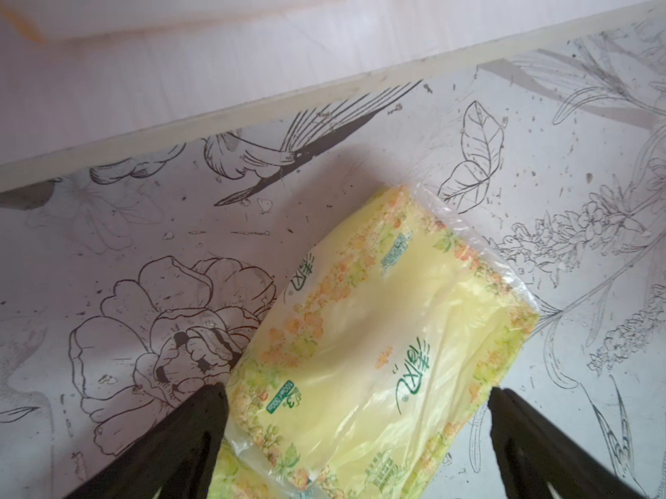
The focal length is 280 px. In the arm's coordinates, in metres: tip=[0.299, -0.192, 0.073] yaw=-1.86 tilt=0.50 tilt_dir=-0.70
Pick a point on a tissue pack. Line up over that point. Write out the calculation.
Tissue pack: pixel (383, 336)
Going straight down, the gripper lands at: (346, 369)
Gap right in the picture: about 0.016 m
Gap up in the picture: about 0.013 m
Picture right, in the arm's axes = (cos(yaw), sin(yaw)) = (cos(-1.86), sin(-1.86)) = (-0.285, -0.958)
Picture up, in the arm's axes = (-sin(yaw), cos(yaw)) = (0.958, -0.285)
Move = gap right * picture right + gap up * picture up = 0.016 * (-0.285, -0.958) + 0.013 * (0.958, -0.285) = (0.008, -0.019) m
Target = tip + move = (0.299, -0.192) + (0.008, -0.019) = (0.307, -0.211) m
Length of the move = sqrt(0.008^2 + (-0.019)^2) = 0.021 m
Already lined up (within 0.02 m)? 0.021 >= 0.02, so no
